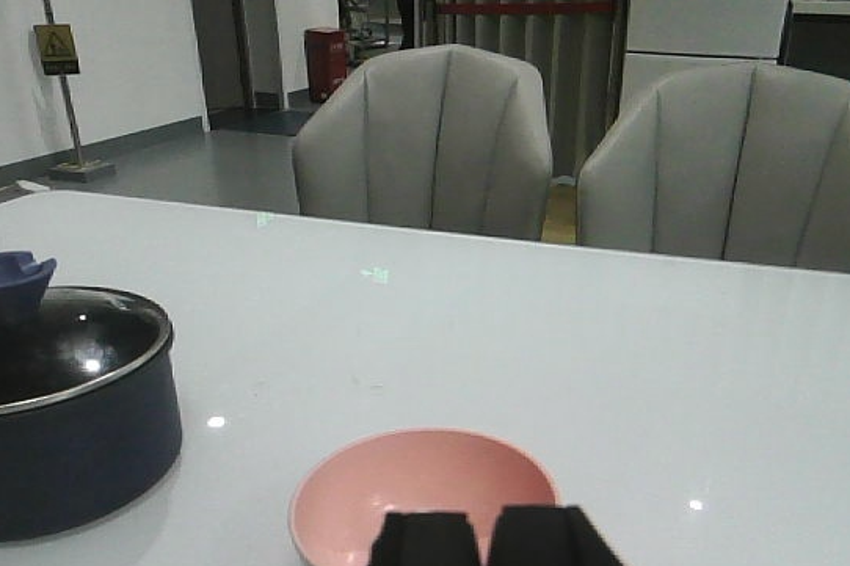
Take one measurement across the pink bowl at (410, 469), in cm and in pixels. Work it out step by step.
True span ≈ 13.5 cm
Edges: (295, 541), (537, 463)
Span in pixels = √((537 - 295)² + (541 - 463)²) = 254 px
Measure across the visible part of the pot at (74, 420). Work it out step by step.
True span ≈ 15.6 cm
Edges: (75, 287), (75, 526)
Span in pixels = 526 - 287 = 239 px
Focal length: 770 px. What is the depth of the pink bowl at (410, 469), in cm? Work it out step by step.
Depth = focal length · true span / span in pixels = 770 · 13.5 / 254 = 40.9 cm
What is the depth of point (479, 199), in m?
1.396
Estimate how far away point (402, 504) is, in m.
0.432
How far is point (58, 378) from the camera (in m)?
0.428
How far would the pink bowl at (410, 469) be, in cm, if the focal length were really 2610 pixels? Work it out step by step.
Depth = focal length · true span / span in pixels = 2610 · 13.5 / 254 = 138.7 cm
